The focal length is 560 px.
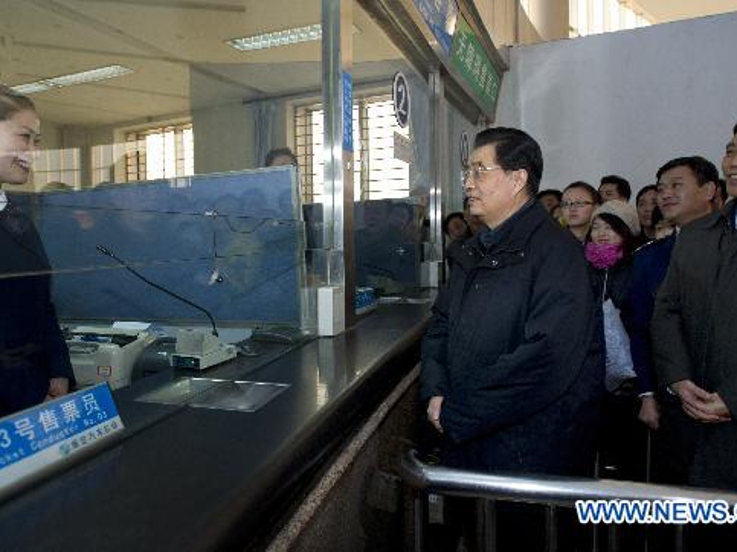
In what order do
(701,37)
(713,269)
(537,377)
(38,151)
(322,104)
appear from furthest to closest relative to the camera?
(701,37) > (322,104) > (713,269) > (537,377) > (38,151)

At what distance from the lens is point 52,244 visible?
1.05 m

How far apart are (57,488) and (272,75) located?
2.05 metres

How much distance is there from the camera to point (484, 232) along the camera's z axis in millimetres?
1492

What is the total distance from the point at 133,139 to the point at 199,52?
0.81 metres

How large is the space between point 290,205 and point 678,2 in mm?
8349

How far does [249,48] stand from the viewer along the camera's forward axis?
2.52 meters

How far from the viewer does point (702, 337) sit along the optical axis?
1.48m

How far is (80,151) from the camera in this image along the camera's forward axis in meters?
1.25

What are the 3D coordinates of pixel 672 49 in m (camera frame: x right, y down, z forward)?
(2.27, -1.69, 4.20)

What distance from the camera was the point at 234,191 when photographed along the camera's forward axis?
173cm

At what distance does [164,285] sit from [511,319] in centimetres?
112

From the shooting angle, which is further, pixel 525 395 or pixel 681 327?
pixel 681 327

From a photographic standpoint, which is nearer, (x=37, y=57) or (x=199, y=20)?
(x=37, y=57)

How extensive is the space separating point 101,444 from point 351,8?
1.71 m

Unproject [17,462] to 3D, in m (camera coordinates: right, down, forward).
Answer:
(-0.46, 0.24, 0.71)

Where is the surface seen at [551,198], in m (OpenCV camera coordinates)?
(1.23, -0.52, 3.77)

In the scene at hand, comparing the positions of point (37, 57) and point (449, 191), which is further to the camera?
point (449, 191)

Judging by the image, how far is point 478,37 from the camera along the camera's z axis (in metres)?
3.81

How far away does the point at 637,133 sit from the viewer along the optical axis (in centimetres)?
437

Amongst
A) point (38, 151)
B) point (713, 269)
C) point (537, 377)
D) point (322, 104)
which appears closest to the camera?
point (38, 151)

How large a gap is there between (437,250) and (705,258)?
2054 millimetres

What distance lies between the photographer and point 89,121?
1.29m
